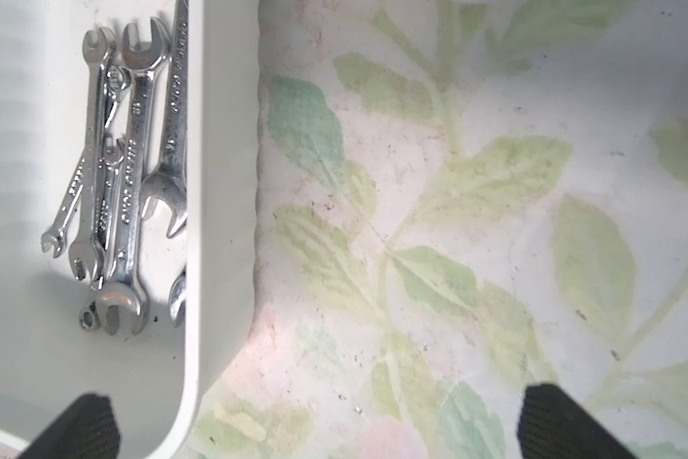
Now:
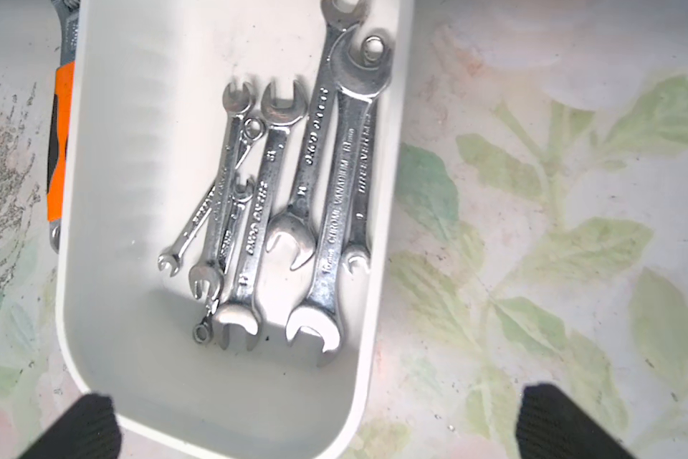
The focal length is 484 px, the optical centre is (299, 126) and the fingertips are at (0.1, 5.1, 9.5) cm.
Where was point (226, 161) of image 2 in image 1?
[93, 120]
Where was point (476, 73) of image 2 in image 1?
out of view
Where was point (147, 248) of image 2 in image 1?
[27, 228]
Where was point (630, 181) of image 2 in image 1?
[538, 85]
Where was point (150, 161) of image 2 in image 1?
[20, 130]
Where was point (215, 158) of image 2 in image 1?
[82, 118]
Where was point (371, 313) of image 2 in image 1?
[193, 271]
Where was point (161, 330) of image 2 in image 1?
[48, 319]
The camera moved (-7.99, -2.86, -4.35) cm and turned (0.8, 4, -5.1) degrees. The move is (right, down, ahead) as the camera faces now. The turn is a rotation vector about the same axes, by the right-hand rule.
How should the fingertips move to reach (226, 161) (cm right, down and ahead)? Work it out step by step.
Match in image 1: (93, 120)
Lens distortion: small
Corrected for the turn = (93, 120) rotated by (-0.8, -4, 5.1) degrees = (53, 106)
Parallax in x = 53 - 226 = -173 px
Pixels from centre = 53 - 299 = -246 px
Depth = (focal length * move right - pixels from centre * move ahead) / parallax = (484 * (-7.99) - (-246) * (-4.35)) / (-173) = (-3867.16 - 1070.1) / (-173) = -4937.26 / (-173) = 28.5 cm
Right of the camera = (x - centre x) * depth / focal length = (226 - 299) * 28.5 / 484 = -4.3 cm
Down from the camera = (y - centre y) * depth / focal length = (161 - 126) * 28.5 / 484 = 2.1 cm
From the fingertips = (right, down, depth) - fingertips = (-4.3, 2.1, 28.5) - (0.1, 5.1, 9.5) = (-4.4, -3.0, 19.0) cm
Between the fingers? no
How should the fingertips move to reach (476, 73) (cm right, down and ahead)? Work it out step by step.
Match in image 1: out of view, so can't triangulate
Depth by eye ≈ 24.9 cm
Right of the camera ≈ 9.1 cm
Down from the camera ≈ -2.5 cm
From the fingertips = (right, down, depth) - fingertips = (9.1, -2.5, 24.9) - (0.1, 5.1, 9.5) = (9.0, -7.6, 15.4) cm
Between the fingers? no
